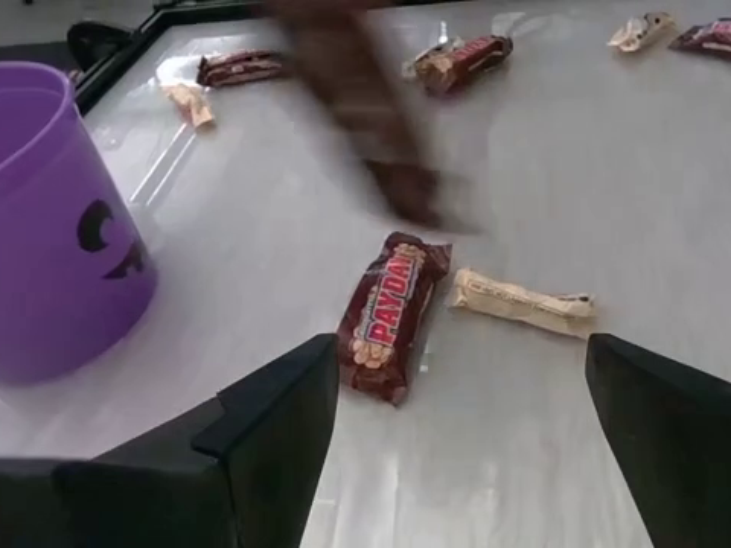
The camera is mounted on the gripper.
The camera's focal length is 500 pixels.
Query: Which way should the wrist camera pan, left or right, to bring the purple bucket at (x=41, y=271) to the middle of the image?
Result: Left
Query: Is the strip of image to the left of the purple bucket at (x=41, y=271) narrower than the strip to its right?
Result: Yes
